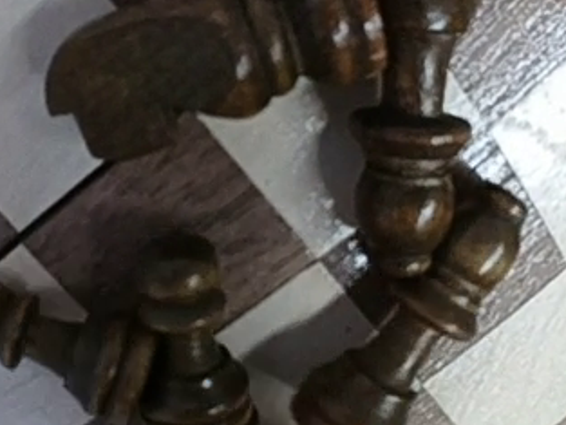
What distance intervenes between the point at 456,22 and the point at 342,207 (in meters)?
0.031

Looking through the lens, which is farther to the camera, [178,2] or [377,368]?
[377,368]

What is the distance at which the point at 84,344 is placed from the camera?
0.079 meters

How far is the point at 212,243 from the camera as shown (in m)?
0.078

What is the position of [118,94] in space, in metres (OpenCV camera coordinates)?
(-0.018, -0.013, 0.065)

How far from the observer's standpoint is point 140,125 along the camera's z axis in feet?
0.217

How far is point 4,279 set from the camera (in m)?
0.083

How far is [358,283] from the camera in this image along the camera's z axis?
3.56 inches

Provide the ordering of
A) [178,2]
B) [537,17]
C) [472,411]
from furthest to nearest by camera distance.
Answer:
[472,411] > [537,17] > [178,2]

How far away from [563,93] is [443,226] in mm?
31

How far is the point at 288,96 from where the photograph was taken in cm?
8.0

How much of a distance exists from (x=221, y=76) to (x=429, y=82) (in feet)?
0.080

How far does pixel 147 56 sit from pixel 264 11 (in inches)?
0.53

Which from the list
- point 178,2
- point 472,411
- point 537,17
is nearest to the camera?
point 178,2

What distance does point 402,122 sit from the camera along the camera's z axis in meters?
0.071

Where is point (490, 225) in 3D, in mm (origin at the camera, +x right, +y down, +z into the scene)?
(27, 2, 78)

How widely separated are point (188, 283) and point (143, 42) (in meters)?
0.029

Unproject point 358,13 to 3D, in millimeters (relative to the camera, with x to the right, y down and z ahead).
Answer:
(8, -20, 62)

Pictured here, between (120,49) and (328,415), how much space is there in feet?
0.184

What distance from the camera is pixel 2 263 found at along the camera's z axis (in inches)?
3.23

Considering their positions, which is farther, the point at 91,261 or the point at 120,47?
the point at 91,261

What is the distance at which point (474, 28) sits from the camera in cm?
8.1
